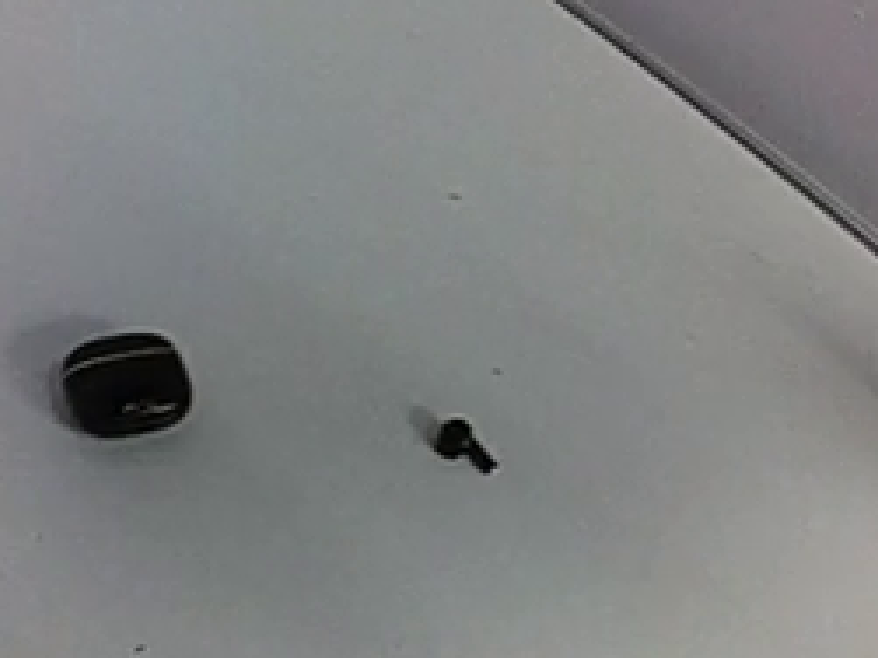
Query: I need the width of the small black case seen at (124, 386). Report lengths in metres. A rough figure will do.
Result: 0.05 metres wide.
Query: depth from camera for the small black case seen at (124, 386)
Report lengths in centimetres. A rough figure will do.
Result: Around 49 centimetres.
